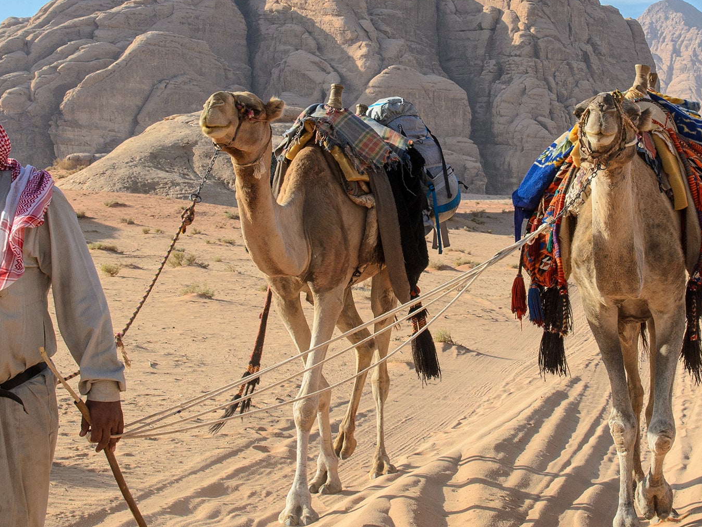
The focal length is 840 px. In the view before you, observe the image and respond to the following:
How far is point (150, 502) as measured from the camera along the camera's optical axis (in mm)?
5713

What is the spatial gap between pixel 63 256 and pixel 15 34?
231 ft

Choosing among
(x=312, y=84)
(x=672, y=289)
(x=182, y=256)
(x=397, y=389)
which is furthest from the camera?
(x=312, y=84)

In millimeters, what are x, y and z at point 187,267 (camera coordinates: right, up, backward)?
(-3497, -66, -18252)

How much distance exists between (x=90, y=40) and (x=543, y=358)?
64.8 m

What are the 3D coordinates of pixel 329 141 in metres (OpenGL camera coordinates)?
(-0.17, 0.94, -6.48)

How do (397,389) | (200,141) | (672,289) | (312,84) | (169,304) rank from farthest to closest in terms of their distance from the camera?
(312,84) → (200,141) → (169,304) → (397,389) → (672,289)

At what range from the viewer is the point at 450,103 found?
63404 mm

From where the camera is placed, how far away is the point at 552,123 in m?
65.4

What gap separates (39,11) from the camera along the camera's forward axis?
2732 inches

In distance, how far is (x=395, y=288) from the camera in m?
6.42

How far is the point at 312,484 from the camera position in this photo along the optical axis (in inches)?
246

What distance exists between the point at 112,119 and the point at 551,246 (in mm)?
58714

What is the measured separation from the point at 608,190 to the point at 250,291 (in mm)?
12141

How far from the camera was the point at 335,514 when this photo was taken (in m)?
5.44

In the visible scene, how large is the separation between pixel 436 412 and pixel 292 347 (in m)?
3.71

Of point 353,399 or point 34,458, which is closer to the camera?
point 34,458

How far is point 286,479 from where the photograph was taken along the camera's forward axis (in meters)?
6.47

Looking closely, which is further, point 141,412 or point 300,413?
point 141,412

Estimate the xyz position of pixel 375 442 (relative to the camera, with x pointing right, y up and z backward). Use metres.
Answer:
(0.21, -1.57, -7.54)

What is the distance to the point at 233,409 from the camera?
25.4 ft

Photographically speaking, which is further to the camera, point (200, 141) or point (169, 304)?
point (200, 141)

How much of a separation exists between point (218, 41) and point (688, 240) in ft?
217
